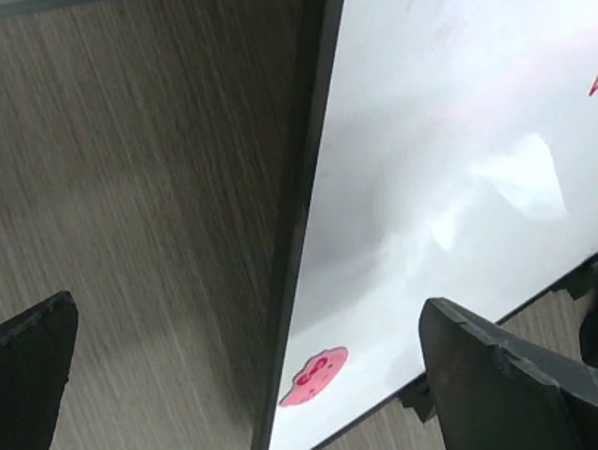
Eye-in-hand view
[INFO] estimated depth of point x=467, y=6: 12.3 centimetres.
[INFO] point x=80, y=341 depth estimate: 22.1 centimetres.
[INFO] distance point x=141, y=150 to point x=0, y=175: 5.5 centimetres.
[INFO] point x=0, y=175 depth from viewpoint: 20.6 centimetres.
[INFO] greater camera distance (point x=498, y=46, point x=141, y=150): Point x=141, y=150.
[INFO] point x=19, y=255 depth: 20.9 centimetres.
[INFO] point x=260, y=68 range from camera: 26.7 centimetres.
